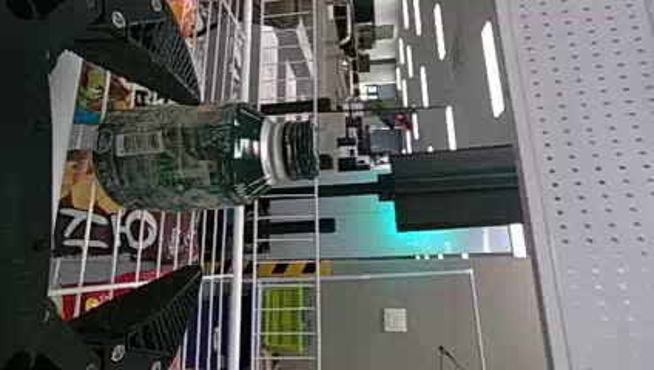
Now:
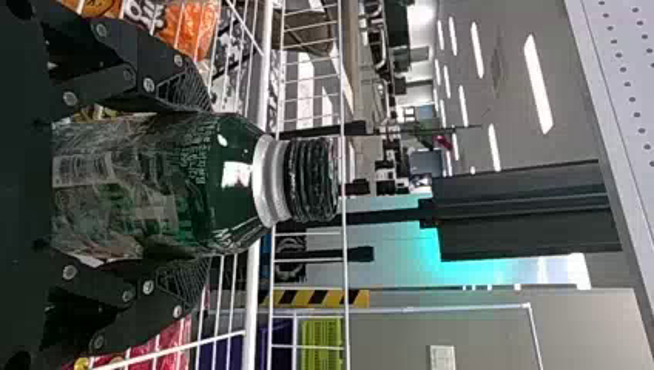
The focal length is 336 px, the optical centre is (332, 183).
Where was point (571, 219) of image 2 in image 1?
[509, 194]
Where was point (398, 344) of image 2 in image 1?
[356, 308]
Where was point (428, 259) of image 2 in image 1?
[384, 230]
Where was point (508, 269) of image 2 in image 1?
[456, 238]
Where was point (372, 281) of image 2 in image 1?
[334, 250]
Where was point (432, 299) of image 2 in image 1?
[388, 267]
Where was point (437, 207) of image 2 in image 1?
[394, 182]
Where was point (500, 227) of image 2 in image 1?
[449, 200]
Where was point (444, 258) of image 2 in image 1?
[400, 228]
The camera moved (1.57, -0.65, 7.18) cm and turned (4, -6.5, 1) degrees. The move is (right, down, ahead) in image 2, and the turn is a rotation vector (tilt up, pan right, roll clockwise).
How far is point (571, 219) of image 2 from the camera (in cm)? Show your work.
Same point in image 1: (509, 194)
Lens distortion: small
Without the rotation = (509, 194) rotated by (-4, 6.5, -1) degrees = (562, 216)
Parallax in x = 562 - 571 = -9 px, too small to triangulate
Estimated depth: about 117.4 cm
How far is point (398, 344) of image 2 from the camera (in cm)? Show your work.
Same point in image 1: (356, 308)
Lens distortion: small
Without the rotation = (356, 308) rotated by (-4, 6.5, -1) degrees = (399, 337)
Parallax in y = 337 - 344 = -7 px, too small to triangulate
Estimated depth: about 178.4 cm
